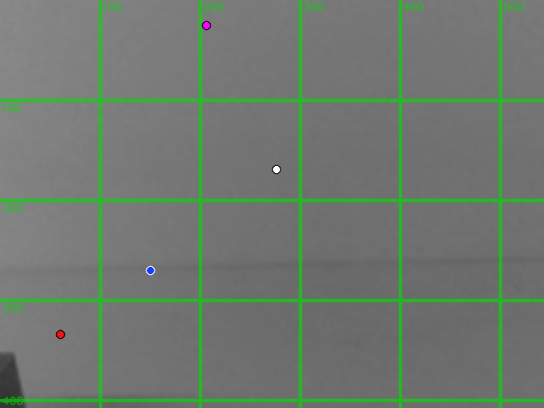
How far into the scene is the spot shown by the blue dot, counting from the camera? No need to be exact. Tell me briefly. 25 in, roughly.
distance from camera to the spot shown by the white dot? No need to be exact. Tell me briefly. Looks like 25 in.
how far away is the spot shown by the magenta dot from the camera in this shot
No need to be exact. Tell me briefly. That's 24 in.
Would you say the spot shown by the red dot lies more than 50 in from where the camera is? no
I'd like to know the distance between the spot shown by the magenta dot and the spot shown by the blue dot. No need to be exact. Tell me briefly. About 5 in, straight-line.
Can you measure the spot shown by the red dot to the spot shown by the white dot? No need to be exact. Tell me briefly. Roughly 6 in.
